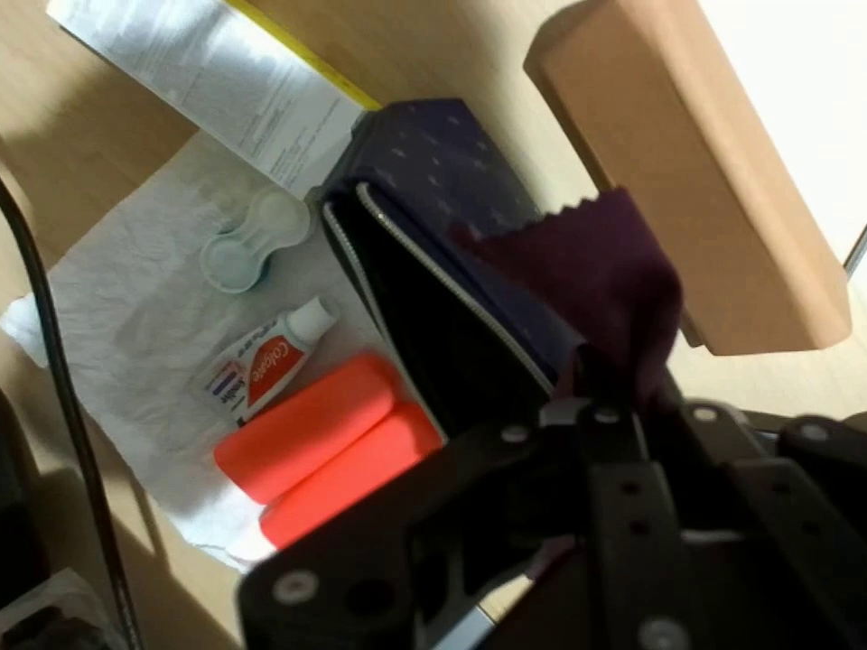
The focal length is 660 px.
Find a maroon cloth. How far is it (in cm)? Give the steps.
Location: (586, 258)
Edge pixels: (557, 312), (641, 219)
Span in the image = sqrt((641 - 557)^2 + (312 - 219)^2) = 125 px
True span ≈ 2.9 cm
Distance = focal length * true span / span in the image = 660 * 2.9 / 125 = 15.3 cm
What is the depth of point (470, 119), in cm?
29.7
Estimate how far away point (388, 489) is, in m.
0.11
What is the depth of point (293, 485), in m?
0.36
